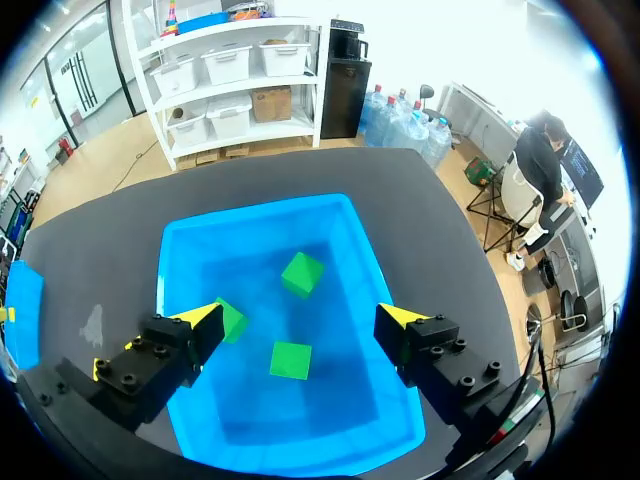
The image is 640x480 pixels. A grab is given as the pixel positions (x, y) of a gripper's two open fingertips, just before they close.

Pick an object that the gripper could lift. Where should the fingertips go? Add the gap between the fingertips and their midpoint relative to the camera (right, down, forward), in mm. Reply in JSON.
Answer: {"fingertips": [[263, 356], [321, 361]], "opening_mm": 52, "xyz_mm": [-14, 113, 165]}

